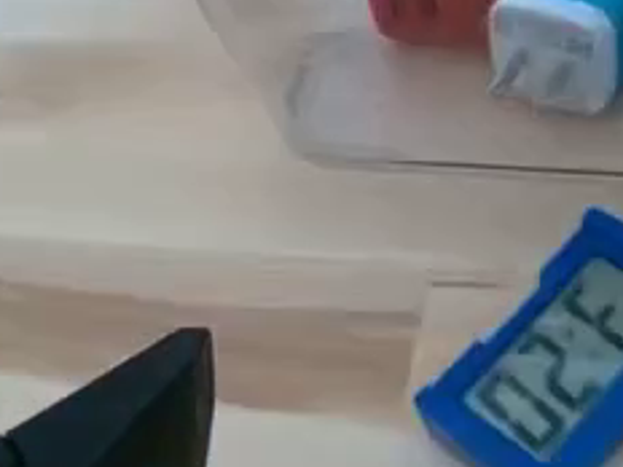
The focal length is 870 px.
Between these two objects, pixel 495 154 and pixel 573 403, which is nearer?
pixel 573 403

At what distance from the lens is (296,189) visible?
0.247 metres

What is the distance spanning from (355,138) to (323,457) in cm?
9.6

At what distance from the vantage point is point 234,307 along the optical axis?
228 millimetres

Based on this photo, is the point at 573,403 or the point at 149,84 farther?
the point at 149,84

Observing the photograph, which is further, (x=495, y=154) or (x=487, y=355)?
(x=495, y=154)

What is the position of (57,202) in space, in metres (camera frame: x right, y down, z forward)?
(-0.078, -0.010, 0.272)

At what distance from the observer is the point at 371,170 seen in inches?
9.57

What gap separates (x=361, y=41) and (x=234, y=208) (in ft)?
0.230

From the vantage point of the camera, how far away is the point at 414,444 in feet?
0.631

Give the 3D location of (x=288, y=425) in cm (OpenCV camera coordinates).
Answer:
(-0.5, 4.5, 20.4)

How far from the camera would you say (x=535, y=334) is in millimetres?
187

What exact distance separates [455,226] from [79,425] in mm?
157

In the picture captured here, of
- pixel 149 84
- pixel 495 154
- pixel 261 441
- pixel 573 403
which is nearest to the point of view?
pixel 573 403

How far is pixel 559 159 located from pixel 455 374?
72mm

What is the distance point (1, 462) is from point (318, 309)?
15.2 cm

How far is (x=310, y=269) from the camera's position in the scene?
0.750 ft

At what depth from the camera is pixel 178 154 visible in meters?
0.270

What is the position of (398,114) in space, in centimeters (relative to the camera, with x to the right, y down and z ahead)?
(2.6, -3.5, 25.2)

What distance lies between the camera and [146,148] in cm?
27.5

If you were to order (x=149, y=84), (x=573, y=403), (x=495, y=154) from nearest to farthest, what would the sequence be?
(x=573, y=403) < (x=495, y=154) < (x=149, y=84)

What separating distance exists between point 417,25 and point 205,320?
0.107 m

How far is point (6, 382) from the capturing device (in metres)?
0.236
